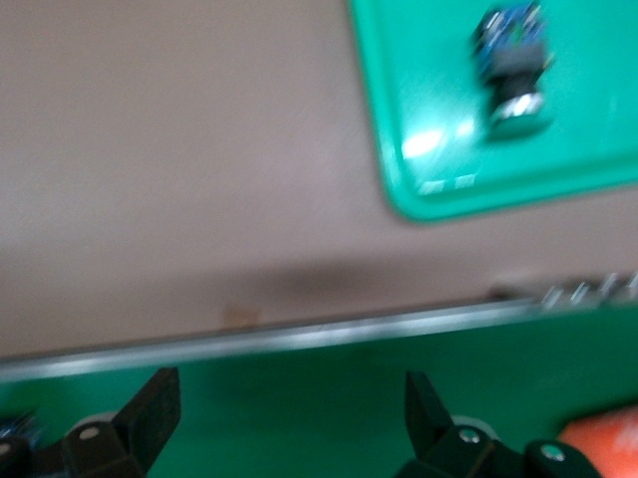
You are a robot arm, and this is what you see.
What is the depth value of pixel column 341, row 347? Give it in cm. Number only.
21.7
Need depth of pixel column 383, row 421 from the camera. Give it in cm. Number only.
21.7
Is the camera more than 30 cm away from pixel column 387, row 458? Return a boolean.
false
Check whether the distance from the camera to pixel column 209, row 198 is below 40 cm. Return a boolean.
true
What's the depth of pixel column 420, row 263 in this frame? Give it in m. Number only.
0.279
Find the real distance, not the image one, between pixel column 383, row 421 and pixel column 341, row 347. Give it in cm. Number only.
4.9
